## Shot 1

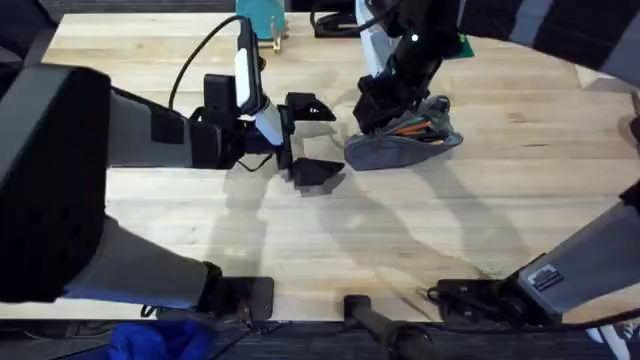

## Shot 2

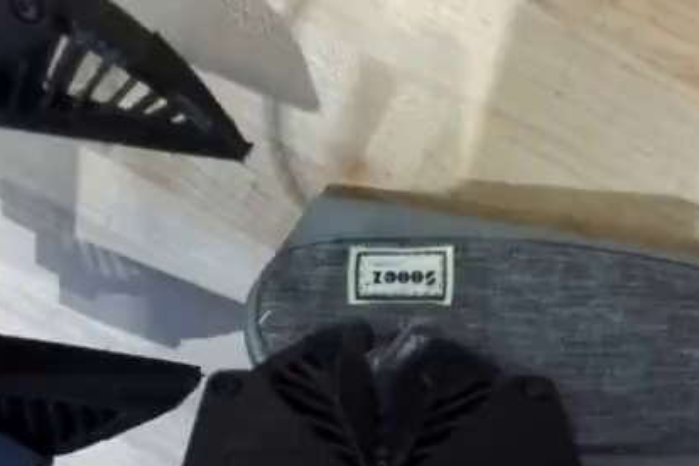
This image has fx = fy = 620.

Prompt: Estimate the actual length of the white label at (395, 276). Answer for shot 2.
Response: roughly 0.038 m

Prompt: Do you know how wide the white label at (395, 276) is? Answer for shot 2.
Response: roughly 0.020 m

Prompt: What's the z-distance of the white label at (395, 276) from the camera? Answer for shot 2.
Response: roughly 0.219 m

